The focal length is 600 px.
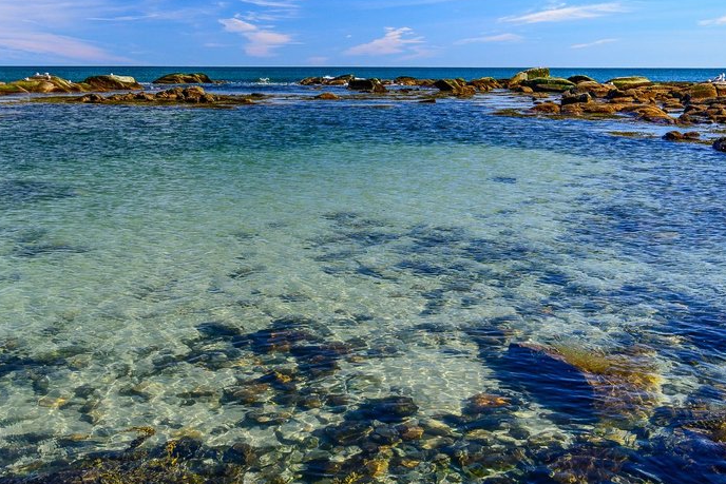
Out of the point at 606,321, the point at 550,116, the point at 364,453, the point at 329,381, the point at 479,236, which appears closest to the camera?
the point at 364,453

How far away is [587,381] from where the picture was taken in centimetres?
850

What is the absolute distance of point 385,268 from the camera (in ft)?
43.3

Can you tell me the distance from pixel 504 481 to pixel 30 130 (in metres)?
40.0

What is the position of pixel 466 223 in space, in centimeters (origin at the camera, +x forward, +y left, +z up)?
(1743, -291, 60)

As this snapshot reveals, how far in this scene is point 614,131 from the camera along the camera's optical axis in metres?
43.0

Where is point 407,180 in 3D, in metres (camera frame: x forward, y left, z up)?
(23.76, -1.70, 2.49)

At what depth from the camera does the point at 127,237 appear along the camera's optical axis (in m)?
14.6

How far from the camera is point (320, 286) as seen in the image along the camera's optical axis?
1199cm

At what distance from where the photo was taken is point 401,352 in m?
9.31

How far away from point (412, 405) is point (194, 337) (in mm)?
3754

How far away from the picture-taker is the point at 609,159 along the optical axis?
3053 cm

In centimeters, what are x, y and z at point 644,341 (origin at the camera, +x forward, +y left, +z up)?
(991, -433, -150)

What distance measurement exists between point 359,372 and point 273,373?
3.96ft

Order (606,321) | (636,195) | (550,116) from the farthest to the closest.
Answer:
(550,116)
(636,195)
(606,321)

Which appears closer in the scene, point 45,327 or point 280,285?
point 45,327

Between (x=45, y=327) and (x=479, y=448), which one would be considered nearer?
(x=479, y=448)

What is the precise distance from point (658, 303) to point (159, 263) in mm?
9957

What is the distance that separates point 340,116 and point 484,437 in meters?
46.9

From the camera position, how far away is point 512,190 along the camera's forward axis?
22420mm

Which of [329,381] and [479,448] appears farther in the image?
[329,381]

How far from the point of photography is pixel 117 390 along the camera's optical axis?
309 inches

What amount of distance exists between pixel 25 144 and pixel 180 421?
29392mm
